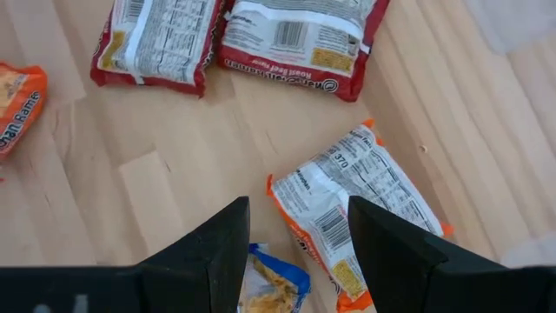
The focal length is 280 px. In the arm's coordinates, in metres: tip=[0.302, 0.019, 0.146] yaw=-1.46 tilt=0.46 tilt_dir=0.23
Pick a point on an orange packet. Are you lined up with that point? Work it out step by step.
Orange packet: pixel (332, 193)
Spot straight below the gripper: (297, 196)
Gap right in the image ≈ 0.027 m
Gap up in the image ≈ 0.003 m
Image right, in the arm's axes = (cos(yaw), sin(yaw)) = (cos(-1.46), sin(-1.46)) = (0.111, -0.994)
Image up, in the arm's axes = (-sin(yaw), cos(yaw)) = (0.994, 0.111)
Move = gap right × image right + gap up × image up = 0.027 × (0.111, -0.994) + 0.003 × (0.994, 0.111) = (0.006, -0.027) m
Goal = tip + move = (0.302, 0.019) + (0.006, -0.027) = (0.308, -0.008) m
Distance to move = √(0.006² + (-0.027)²) = 0.028 m
Lined up (within 0.02 m)? 0.028 ≥ 0.02, so no
